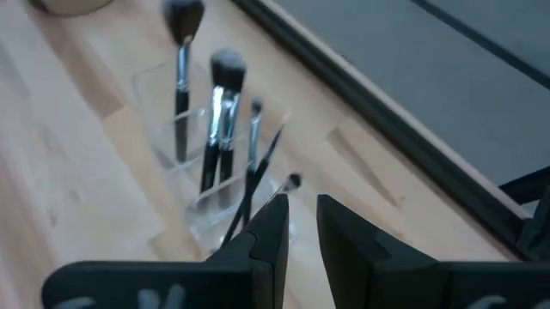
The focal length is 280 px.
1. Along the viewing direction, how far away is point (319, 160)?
Point (319, 160) sits about 28.7 centimetres away.
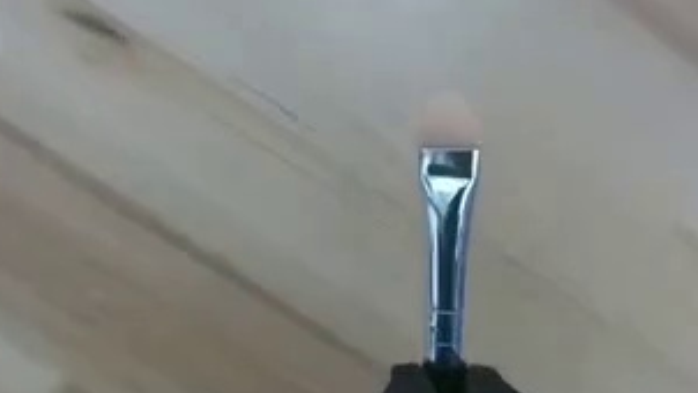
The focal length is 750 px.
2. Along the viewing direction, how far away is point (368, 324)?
Point (368, 324) sits about 13.6 centimetres away.
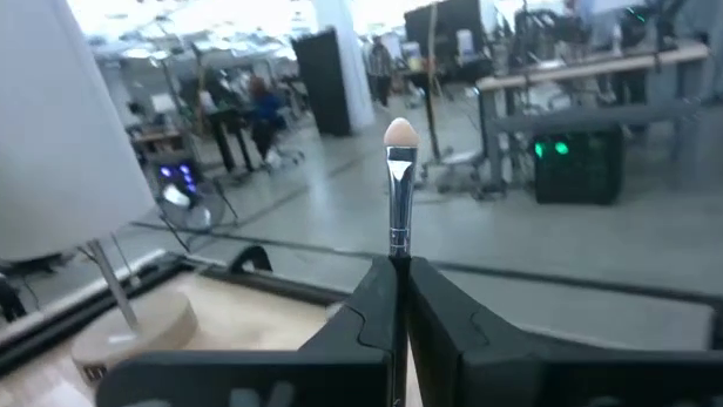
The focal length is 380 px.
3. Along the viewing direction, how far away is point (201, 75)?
Point (201, 75) sits about 479.8 centimetres away.
